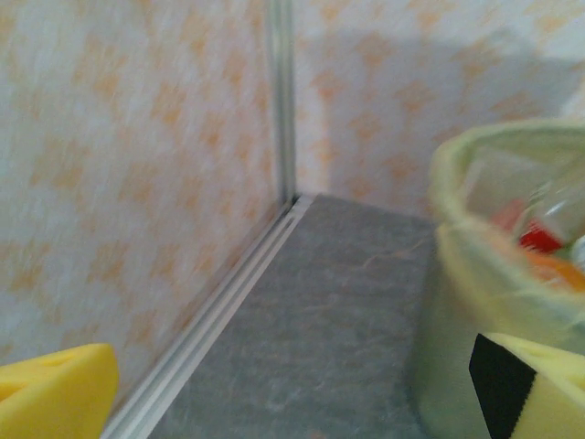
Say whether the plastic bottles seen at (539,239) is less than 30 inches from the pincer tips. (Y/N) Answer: Y
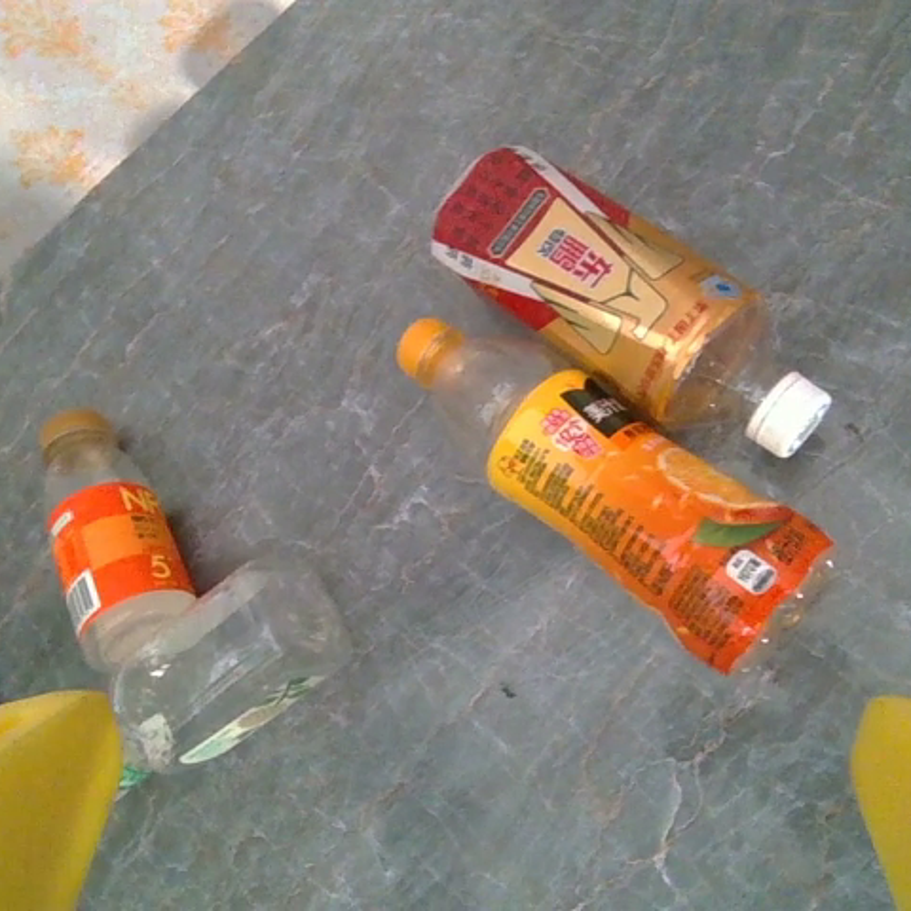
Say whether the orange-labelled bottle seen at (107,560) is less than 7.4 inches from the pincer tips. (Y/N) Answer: N
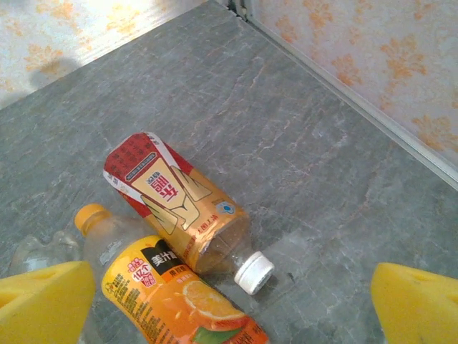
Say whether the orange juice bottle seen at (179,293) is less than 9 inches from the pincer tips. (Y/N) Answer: Y
